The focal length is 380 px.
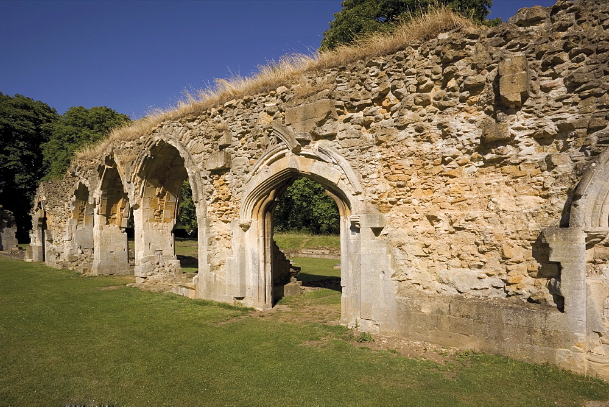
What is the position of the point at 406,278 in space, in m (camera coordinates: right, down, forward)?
(1.51, 1.12, 5.65)

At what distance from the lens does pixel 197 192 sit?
349 inches

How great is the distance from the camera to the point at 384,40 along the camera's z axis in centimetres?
617

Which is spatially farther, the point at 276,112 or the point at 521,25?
the point at 276,112

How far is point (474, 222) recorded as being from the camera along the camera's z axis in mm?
5191

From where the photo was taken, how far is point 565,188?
4.61 metres

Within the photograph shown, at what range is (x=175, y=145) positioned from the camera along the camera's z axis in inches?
372

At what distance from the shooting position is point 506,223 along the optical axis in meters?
4.96

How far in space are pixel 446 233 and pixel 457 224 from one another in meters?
0.20

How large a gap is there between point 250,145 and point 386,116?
9.86ft

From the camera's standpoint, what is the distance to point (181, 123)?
933cm

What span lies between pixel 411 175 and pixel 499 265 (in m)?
1.70

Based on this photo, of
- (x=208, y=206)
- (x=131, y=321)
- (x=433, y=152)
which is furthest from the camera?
(x=208, y=206)

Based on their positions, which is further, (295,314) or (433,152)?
(295,314)

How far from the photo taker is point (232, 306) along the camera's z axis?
7.96m

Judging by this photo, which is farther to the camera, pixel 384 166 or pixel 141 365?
pixel 384 166

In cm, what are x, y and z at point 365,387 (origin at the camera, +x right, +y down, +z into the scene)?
(67, 204, 423)

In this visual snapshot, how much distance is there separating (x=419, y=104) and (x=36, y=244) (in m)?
19.8

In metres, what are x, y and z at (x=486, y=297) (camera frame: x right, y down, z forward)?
(2.40, 1.24, 5.02)

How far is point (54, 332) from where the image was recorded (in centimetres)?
646

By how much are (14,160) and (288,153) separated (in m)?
31.7

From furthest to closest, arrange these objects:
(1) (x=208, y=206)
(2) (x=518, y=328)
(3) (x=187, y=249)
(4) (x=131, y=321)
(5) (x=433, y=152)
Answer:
(3) (x=187, y=249), (1) (x=208, y=206), (4) (x=131, y=321), (5) (x=433, y=152), (2) (x=518, y=328)

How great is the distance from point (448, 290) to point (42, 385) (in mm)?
5194
